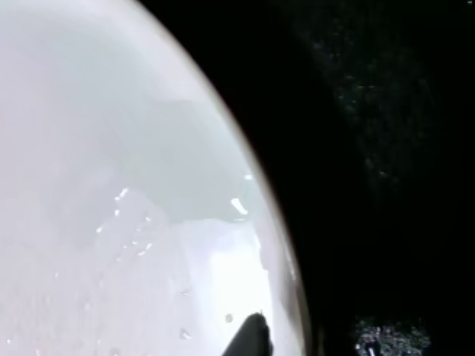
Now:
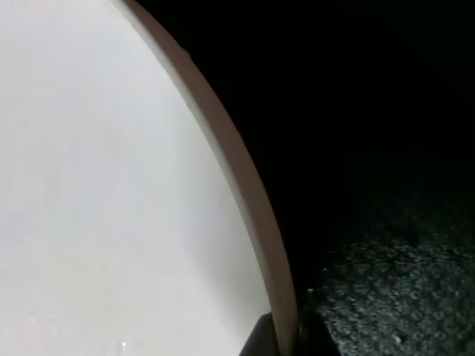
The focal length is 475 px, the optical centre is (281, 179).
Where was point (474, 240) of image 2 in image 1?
out of view
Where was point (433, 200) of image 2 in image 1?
out of view
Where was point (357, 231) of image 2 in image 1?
out of view
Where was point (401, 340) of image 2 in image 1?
out of view
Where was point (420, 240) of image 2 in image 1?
out of view
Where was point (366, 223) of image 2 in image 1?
out of view
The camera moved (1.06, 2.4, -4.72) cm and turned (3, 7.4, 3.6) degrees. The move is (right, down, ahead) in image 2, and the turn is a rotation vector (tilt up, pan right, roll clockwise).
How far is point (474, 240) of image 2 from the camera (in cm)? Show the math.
Same point in image 1: out of view, so can't triangulate
Estimated depth ~ 13.9 cm
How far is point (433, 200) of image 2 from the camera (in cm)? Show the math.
Same point in image 1: out of view, so can't triangulate
Estimated depth ~ 14.0 cm
